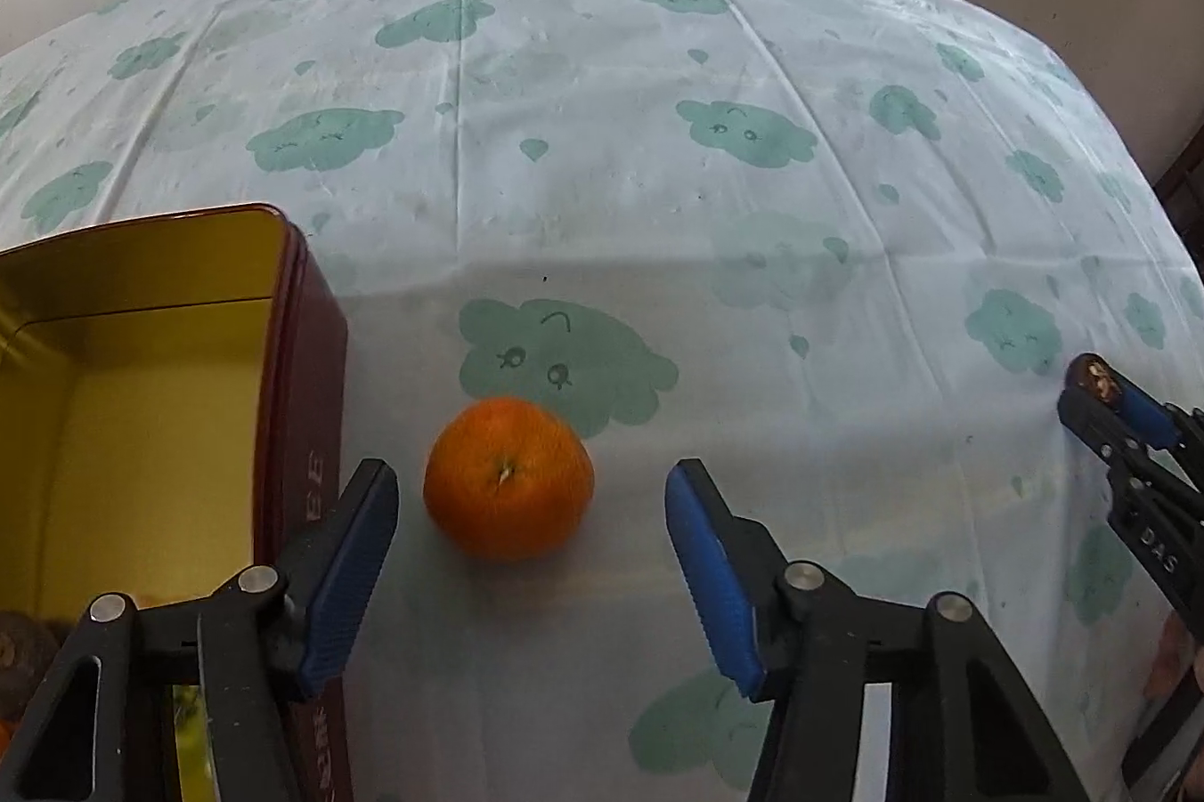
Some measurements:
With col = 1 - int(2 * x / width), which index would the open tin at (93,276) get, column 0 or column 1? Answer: column 1
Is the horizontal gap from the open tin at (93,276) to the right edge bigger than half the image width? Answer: yes
